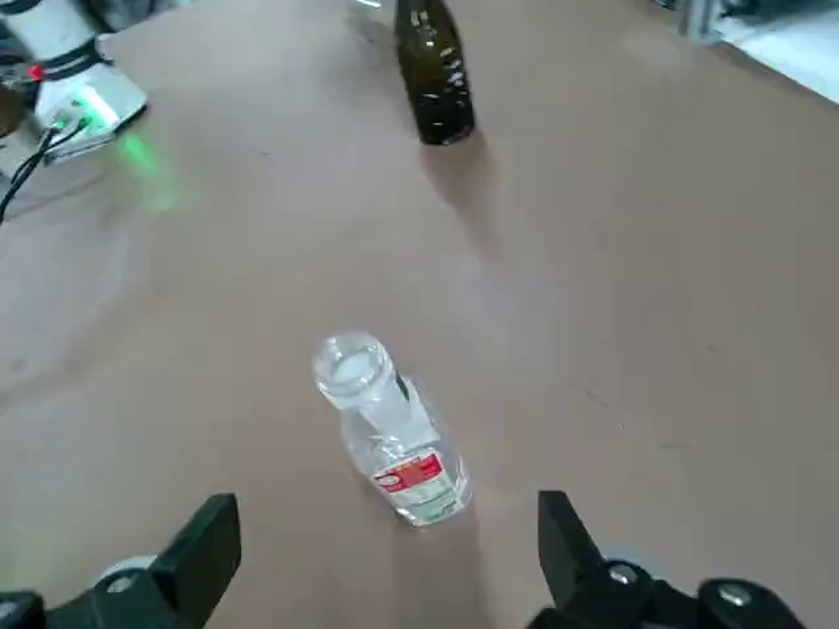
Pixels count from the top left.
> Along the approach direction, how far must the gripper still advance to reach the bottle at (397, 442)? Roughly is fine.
Roughly 13 cm.
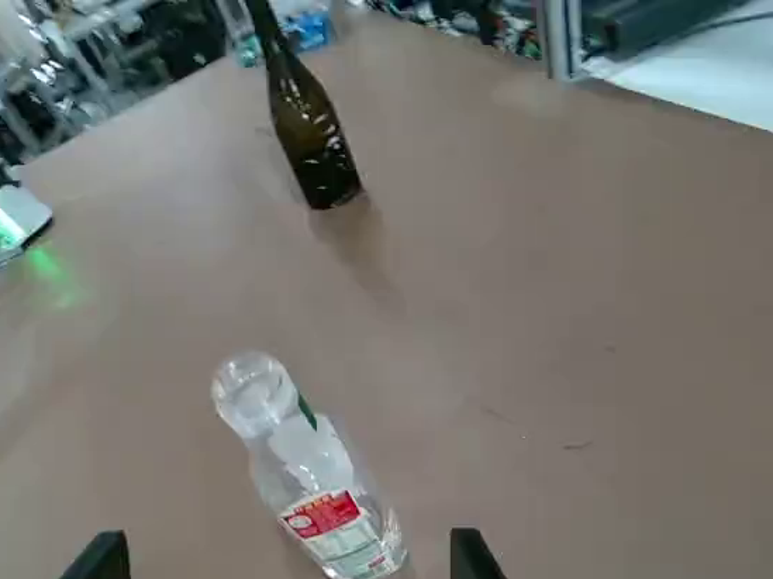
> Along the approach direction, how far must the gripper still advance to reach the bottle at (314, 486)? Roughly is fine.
Roughly 15 cm.
